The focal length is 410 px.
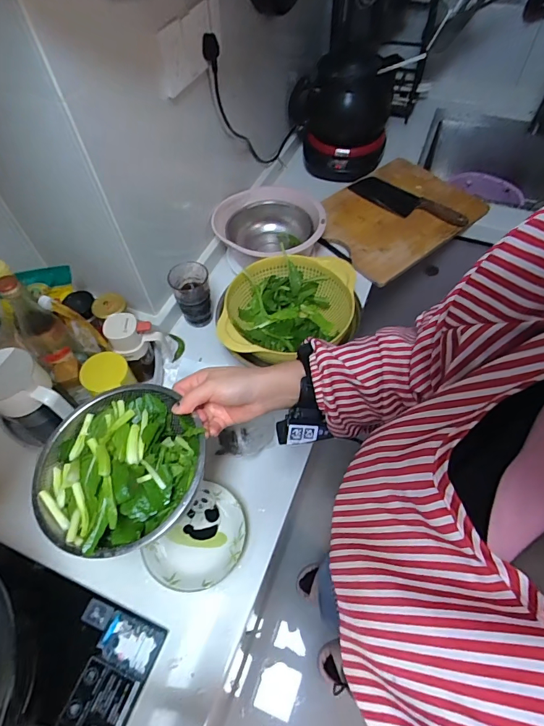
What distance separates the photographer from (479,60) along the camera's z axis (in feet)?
3.83

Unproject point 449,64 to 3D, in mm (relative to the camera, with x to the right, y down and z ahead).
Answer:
(517, -871, 1200)

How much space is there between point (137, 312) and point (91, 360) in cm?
17.7

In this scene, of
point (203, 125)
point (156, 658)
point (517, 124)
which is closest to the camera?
point (156, 658)

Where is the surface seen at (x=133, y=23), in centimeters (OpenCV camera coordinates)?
(-18.9, -46.2, 55.9)

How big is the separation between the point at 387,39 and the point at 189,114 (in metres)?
0.71

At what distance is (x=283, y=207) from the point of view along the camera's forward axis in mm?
922

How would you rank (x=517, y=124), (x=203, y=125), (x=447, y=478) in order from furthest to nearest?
(x=517, y=124) → (x=203, y=125) → (x=447, y=478)

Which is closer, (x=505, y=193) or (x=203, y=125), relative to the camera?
(x=203, y=125)

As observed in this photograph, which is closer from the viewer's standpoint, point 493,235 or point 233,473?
point 233,473

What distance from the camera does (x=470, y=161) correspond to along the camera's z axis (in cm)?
122.7

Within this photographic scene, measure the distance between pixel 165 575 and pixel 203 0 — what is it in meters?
0.84

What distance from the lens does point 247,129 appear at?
1159 millimetres

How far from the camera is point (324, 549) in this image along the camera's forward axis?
4.068 ft

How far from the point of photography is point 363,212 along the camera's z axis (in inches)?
39.02

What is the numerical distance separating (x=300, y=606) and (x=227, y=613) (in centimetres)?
69.8

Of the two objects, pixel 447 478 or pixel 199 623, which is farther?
pixel 199 623

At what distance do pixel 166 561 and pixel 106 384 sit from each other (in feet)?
0.90

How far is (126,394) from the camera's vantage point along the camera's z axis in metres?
0.49

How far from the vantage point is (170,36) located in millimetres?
602

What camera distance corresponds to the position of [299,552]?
123.8 centimetres

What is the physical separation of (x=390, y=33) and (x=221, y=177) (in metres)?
0.66

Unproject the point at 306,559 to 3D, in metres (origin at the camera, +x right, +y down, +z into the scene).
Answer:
(0.103, 0.590, 1.232)
